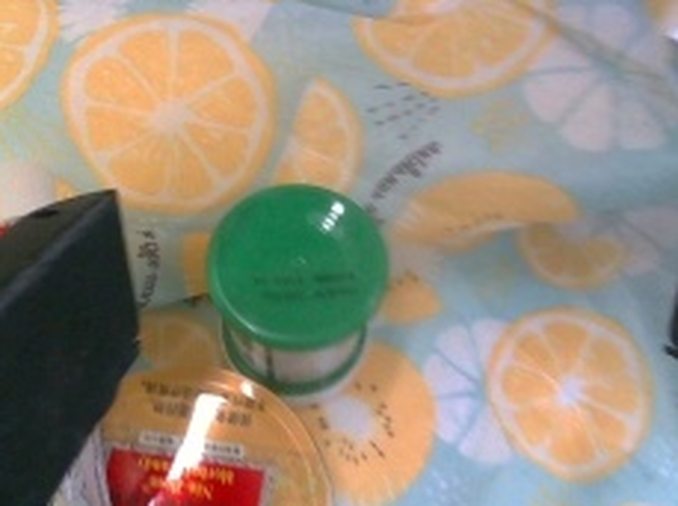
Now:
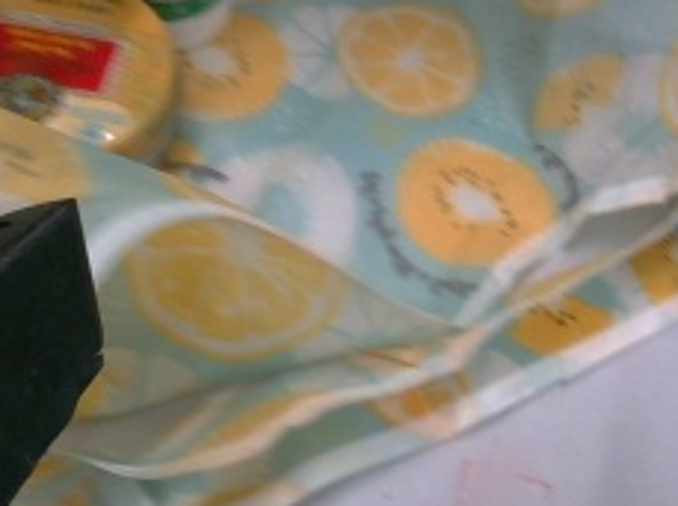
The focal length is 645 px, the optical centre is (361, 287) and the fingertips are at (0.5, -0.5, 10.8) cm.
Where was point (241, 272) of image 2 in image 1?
out of view
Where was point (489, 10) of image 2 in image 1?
[656, 327]
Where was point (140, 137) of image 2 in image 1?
out of view
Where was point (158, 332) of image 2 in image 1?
out of view
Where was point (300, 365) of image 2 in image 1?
out of view
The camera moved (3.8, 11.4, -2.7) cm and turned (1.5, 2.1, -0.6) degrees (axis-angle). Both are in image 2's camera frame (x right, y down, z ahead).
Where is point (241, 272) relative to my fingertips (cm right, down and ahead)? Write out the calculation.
Same point in image 1: out of view, so can't triangulate
Depth ≈ 14.2 cm
Right of the camera = (x − centre x) × depth ÷ focal length = (241 − 361) × 14.2 ÷ 645 = -2.6 cm
Down from the camera = (y − centre y) × depth ÷ focal length = (272 − 287) × 14.2 ÷ 645 = -0.3 cm
From the fingertips = (right, down, depth) − fingertips = (-2.6, -0.3, 14.2) − (0.5, -0.5, 10.8) = (-3.1, 0.2, 3.4) cm
Between the fingers? no
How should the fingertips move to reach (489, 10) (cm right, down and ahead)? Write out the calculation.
Same point in image 1: (656, 327)
Lens distortion: small
Corrected for the turn = (656, 327) rotated by (-1.5, -2.1, 0.6) degrees = (628, 346)
Shift in y = 346 − 10 = 336 px
Pixels from centre = 346 − 287 = 59 px
Depth = (focal length × move down − pixels from centre × move ahead) ÷ shift = (645 × 11.4 − 59 × (-2.7)) ÷ 336 = (7353 − (-159.3)) ÷ 336 = 7512.3 ÷ 336 = 22.4 cm
Right of the camera = (x − centre x) × depth ÷ focal length = (489 − 361) × 22.4 ÷ 645 = 4.4 cm
Down from the camera = (y − centre y) × depth ÷ focal length = (10 − 287) × 22.4 ÷ 645 = -9.6 cm
From the fingertips = (right, down, depth) − fingertips = (4.4, -9.6, 22.4) − (0.5, -0.5, 10.8) = (3.9, -9.1, 11.6) cm
Between the fingers? no
